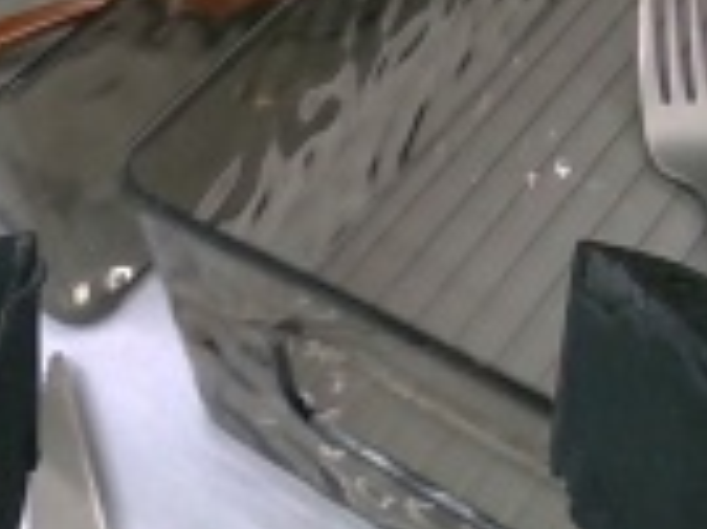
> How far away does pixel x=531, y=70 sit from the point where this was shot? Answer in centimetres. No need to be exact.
31 centimetres.
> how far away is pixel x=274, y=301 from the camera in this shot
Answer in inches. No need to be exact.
7 inches.
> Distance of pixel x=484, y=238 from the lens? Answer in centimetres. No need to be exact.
28 centimetres.
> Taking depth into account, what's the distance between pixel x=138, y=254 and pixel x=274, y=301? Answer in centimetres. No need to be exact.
9 centimetres.
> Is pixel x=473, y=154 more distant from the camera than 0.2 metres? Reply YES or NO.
YES.
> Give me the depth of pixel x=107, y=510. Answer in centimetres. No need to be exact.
24 centimetres.
